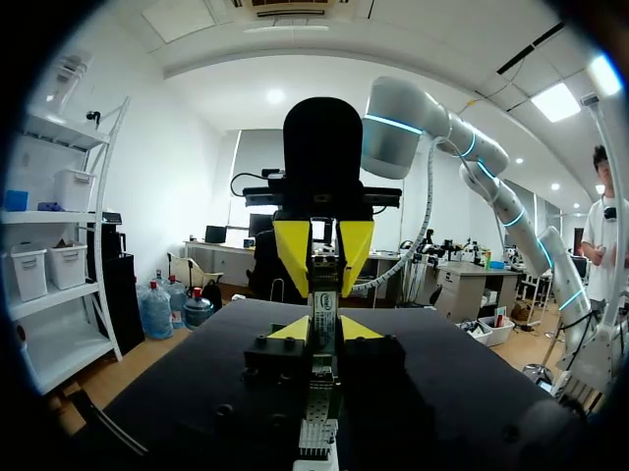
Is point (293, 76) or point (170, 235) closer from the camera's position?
point (293, 76)

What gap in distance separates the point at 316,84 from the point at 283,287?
82.62 inches

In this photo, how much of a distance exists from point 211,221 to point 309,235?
11.255ft

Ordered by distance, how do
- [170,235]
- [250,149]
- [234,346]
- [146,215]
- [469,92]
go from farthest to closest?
1. [250,149]
2. [170,235]
3. [146,215]
4. [469,92]
5. [234,346]

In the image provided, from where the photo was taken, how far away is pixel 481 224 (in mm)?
2563

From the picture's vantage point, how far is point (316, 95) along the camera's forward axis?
195.6 cm

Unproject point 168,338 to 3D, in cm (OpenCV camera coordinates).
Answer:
(-131.3, 82.9, 122.8)

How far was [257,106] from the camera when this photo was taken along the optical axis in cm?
219.4

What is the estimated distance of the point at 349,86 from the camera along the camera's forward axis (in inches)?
67.94

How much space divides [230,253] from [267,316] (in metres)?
2.862

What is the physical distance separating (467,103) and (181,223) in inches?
146.69

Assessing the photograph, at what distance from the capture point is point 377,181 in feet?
9.784

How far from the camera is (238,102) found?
2.053m

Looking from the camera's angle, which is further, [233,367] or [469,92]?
[469,92]

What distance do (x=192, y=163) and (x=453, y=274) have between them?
3402 millimetres

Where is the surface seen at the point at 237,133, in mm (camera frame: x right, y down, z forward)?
(-1492, -1824, 2994)

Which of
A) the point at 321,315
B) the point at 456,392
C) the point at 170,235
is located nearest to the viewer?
the point at 321,315

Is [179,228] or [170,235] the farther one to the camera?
[179,228]

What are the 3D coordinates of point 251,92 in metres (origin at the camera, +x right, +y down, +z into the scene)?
(-0.855, -1.725, 1.858)

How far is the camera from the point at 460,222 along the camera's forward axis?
2.853 m

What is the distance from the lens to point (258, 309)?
22.17 inches

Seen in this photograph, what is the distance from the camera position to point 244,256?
120.18 inches

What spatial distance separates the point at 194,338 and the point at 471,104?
2.704 meters
